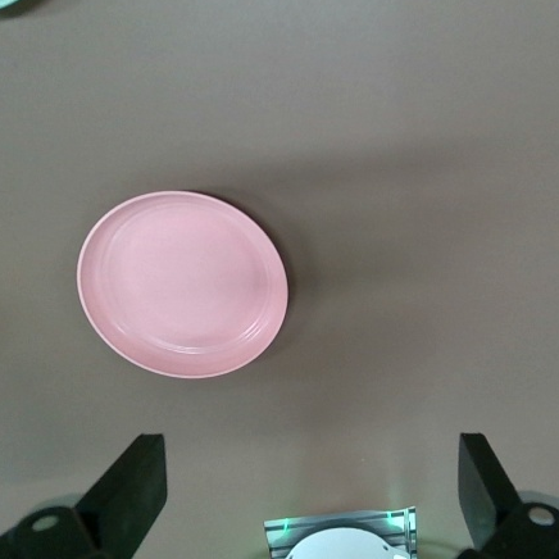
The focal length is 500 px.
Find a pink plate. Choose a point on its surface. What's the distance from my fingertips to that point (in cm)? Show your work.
Where the fingertips would meet: at (313, 444), depth ≈ 16.4 cm
Pink plate: at (182, 277), depth ≈ 49.3 cm
Forward = object depth - fingertip depth = 49.3 - 16.4 = 32.9 cm
Right of the fingertips ≈ -15.1 cm
Down from the fingertips ≈ -4.2 cm
Straight-line distance = √(forward² + right² + down²) = √(32.9² + (-15.1)² + (-4.2)²) = 36.4 cm
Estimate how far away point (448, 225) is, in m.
0.49
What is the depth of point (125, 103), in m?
0.43
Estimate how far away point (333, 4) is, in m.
0.41
